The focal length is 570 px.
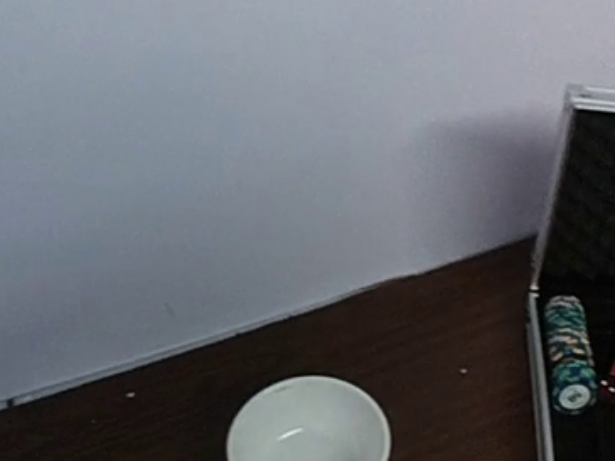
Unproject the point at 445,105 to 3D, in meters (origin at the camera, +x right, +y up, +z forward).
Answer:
(0.128, 0.119, 0.512)

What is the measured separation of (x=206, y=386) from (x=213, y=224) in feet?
0.484

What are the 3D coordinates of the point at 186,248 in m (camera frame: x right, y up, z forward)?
(-0.109, -0.015, 0.502)

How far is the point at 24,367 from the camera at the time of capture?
507 millimetres

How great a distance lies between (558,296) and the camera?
491 mm

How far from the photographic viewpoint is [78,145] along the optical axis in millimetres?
416

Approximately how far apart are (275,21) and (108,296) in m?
0.285

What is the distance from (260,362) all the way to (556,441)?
0.274 m

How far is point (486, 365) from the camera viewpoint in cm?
48.6

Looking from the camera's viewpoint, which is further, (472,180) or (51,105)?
(472,180)

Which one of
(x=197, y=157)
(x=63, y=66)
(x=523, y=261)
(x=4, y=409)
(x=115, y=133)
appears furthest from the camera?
(x=523, y=261)

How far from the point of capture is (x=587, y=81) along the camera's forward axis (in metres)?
0.553

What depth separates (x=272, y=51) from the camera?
43.2 centimetres

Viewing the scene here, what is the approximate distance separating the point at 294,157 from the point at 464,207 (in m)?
0.205

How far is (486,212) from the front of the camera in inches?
23.66

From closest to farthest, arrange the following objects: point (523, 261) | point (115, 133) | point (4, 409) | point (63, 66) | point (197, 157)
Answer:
point (63, 66)
point (115, 133)
point (197, 157)
point (4, 409)
point (523, 261)

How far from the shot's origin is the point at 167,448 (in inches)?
17.64

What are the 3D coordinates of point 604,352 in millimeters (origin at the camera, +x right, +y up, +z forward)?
(276, -108, 468)

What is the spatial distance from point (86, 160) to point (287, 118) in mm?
167

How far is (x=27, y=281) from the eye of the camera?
0.461 m

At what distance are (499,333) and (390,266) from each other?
0.138 meters

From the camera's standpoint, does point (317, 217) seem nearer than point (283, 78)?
No

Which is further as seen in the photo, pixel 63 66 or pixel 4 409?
pixel 4 409
